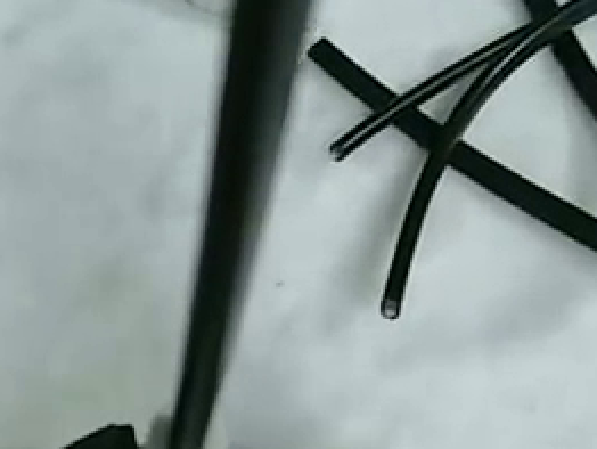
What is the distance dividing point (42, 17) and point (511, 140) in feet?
0.313

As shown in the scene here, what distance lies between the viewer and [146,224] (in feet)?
0.605

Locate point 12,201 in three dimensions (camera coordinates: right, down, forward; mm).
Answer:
(-52, -4, 187)

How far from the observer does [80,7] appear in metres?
0.211

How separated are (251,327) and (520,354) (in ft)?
0.147

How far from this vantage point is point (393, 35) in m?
0.207

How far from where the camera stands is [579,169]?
190 millimetres

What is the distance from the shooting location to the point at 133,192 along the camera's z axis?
18.8cm

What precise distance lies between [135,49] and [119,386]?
0.072m

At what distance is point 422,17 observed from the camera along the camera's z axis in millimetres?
209

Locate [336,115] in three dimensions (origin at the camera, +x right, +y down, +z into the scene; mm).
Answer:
(7, -20, 197)

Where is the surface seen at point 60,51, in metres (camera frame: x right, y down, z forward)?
(-0.047, -0.034, 0.205)

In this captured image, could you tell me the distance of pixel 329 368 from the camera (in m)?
0.170

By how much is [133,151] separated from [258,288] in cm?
3.8

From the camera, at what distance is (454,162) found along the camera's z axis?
18.7 centimetres

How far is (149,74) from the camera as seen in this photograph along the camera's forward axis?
0.202 m

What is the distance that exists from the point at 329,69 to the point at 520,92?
0.118 ft
